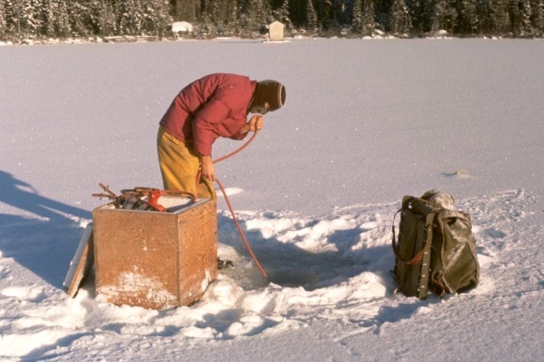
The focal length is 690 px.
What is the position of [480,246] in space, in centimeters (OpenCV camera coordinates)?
(139, 44, 464)

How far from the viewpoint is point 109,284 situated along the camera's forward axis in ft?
12.3

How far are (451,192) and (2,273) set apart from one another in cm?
390

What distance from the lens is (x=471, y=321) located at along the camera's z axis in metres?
3.45

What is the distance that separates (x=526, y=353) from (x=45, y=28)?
164 feet

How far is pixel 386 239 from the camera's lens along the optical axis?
16.0 feet

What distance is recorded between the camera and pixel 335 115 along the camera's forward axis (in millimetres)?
11594

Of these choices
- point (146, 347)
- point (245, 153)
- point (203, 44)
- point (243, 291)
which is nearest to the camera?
point (146, 347)

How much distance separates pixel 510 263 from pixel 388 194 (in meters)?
2.09

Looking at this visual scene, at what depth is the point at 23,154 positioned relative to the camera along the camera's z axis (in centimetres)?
838

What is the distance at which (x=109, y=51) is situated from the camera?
28.4 metres

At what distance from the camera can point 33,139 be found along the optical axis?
30.9 feet

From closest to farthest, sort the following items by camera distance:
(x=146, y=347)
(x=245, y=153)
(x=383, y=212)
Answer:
(x=146, y=347) < (x=383, y=212) < (x=245, y=153)

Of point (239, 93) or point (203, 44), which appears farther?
point (203, 44)

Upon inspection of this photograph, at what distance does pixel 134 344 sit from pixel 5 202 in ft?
11.5

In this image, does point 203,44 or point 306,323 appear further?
point 203,44

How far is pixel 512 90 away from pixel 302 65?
830cm

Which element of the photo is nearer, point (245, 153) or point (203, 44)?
point (245, 153)

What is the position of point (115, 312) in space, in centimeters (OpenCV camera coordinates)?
(-82, 68, 362)

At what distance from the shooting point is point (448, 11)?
169ft

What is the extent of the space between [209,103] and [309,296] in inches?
48.4

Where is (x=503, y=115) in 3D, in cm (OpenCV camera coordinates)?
(375, -106, 1124)

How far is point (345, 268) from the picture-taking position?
4.48 metres
